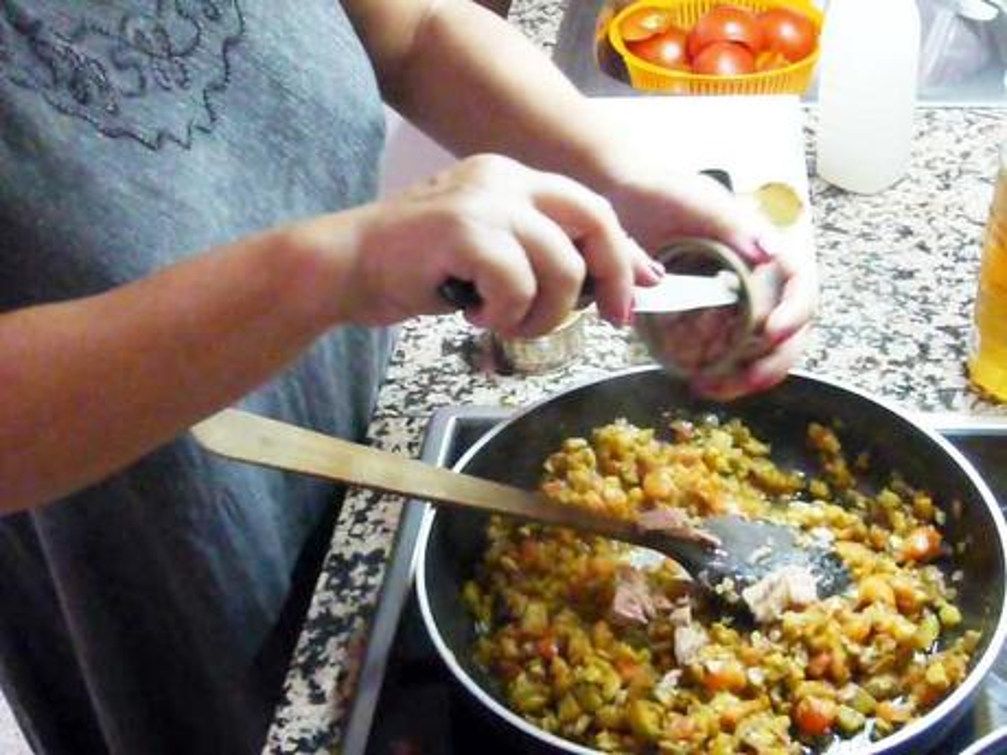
Tell me the distance from the camera to the metal can at (710,324).
Answer:
90 cm
Tell me whether the food in pan is closer to the camera than pixel (892,217).
Answer:
Yes
what is distance of the kitchen utensil at (515,502) to the camera
Answer:
92 cm
Kindly provide the distance between the spatula head at (756,559) and the food in pan at (699,655).
Answer:
6 cm
What depth does the camera see the spatula head at?
Answer:
96 cm
